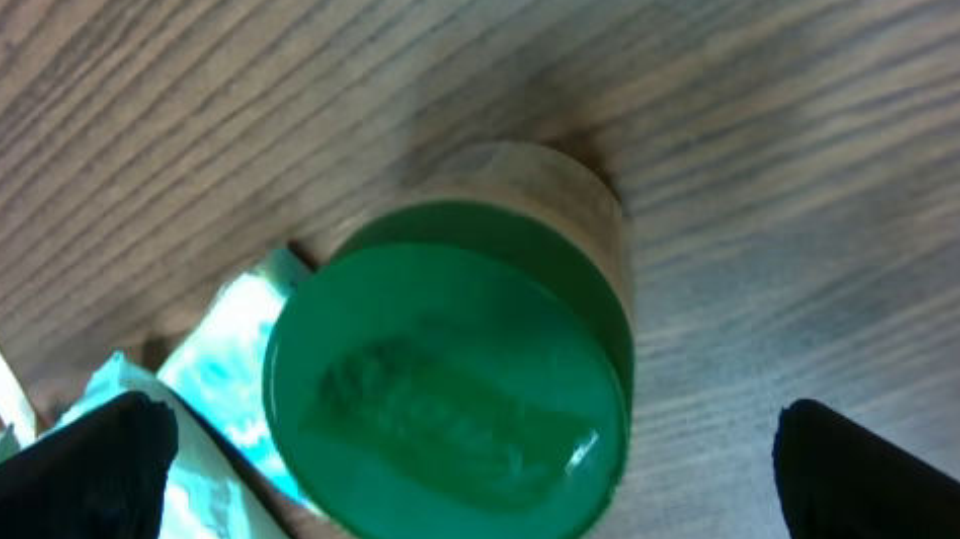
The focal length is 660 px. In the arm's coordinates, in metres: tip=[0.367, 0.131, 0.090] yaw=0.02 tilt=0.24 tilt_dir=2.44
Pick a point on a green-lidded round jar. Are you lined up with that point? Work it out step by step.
Green-lidded round jar: pixel (448, 363)
Spot straight below the gripper: (501, 376)
Error right in the image ≈ -0.009 m
Error up in the image ≈ 0.001 m
Image right, in the arm's axes = (cos(yaw), sin(yaw)) = (cos(0.02), sin(0.02)) = (1.000, 0.020)
Image up, in the arm's axes = (-sin(yaw), cos(yaw)) = (-0.020, 1.000)
Move = error right × image right + error up × image up = -0.009 × (1.000, 0.020) + 0.001 × (-0.020, 1.000) = (-0.009, 0.001) m
Target = tip + move = (0.367, 0.131) + (-0.009, 0.001) = (0.358, 0.132) m
Distance to move = √((-0.009)² + 0.001²) = 0.009 m
Lined up (within 0.02 m)? 0.009 < 0.02, so yes
